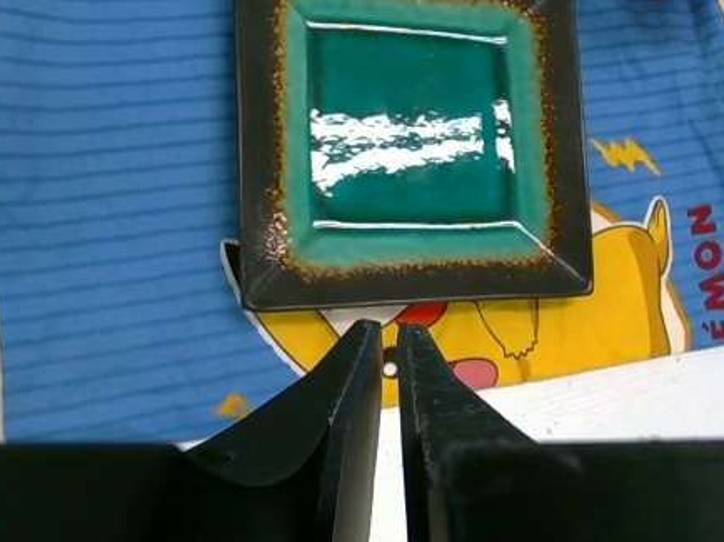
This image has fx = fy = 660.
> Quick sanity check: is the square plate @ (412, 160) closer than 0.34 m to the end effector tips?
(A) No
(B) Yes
B
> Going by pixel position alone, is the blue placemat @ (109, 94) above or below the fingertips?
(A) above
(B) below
A
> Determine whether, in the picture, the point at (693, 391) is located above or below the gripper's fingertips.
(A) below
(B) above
A
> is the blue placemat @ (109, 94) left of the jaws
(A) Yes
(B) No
A
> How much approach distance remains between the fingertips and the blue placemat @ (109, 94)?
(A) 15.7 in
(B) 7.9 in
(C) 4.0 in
B
